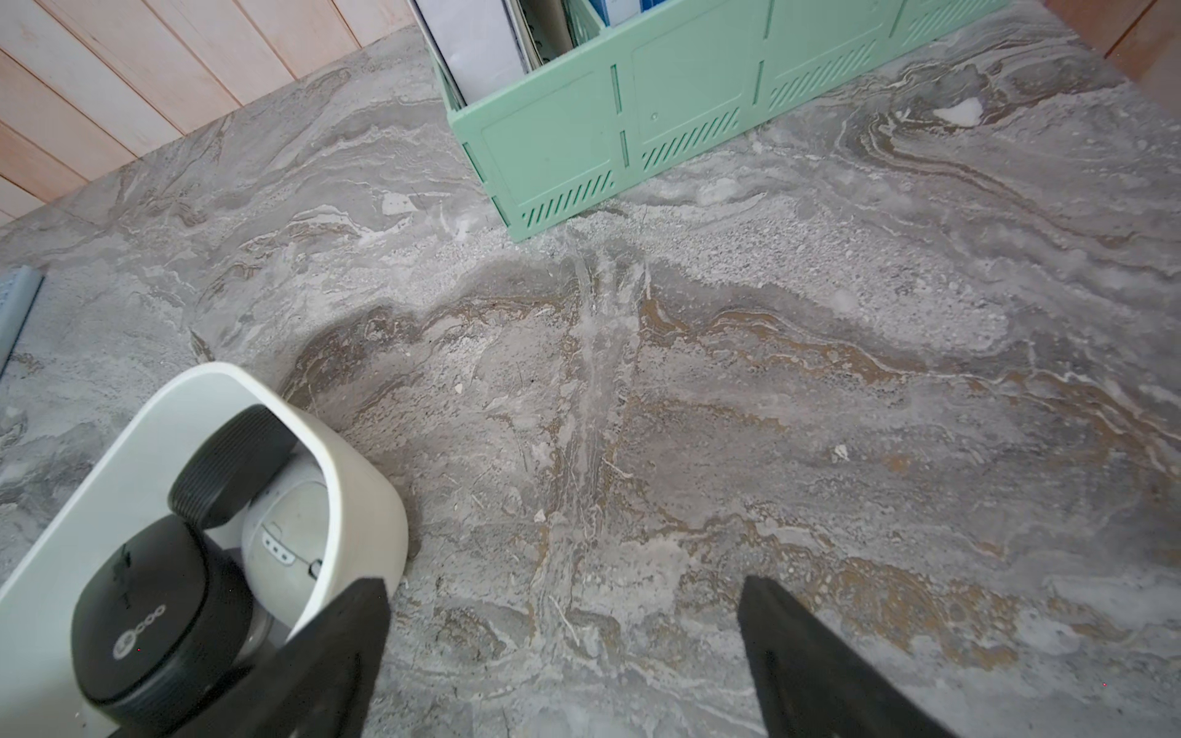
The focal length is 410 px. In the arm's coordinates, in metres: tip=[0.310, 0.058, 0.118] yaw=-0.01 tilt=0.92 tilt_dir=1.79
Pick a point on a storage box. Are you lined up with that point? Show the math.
Storage box: pixel (662, 85)
Spot straight below the gripper: (634, 580)
Offset right in the image ≈ 0.035 m
Offset up in the image ≈ 0.219 m
Image right, in the arm's axes = (cos(yaw), sin(yaw)) = (cos(-0.01), sin(-0.01)) = (1.000, -0.010)
Image up, in the arm's axes = (-sin(yaw), cos(yaw)) = (0.010, 1.000)
Move = offset right · image right + offset up · image up = 0.035 · (1.000, -0.010) + 0.219 · (0.010, 1.000) = (0.037, 0.219) m
Goal = tip + move = (0.310, 0.058) + (0.037, 0.219) = (0.347, 0.277) m
Distance to move = √(0.037² + 0.219²) = 0.222 m
Lined up (within 0.02 m)? 0.222 ≥ 0.02, so no
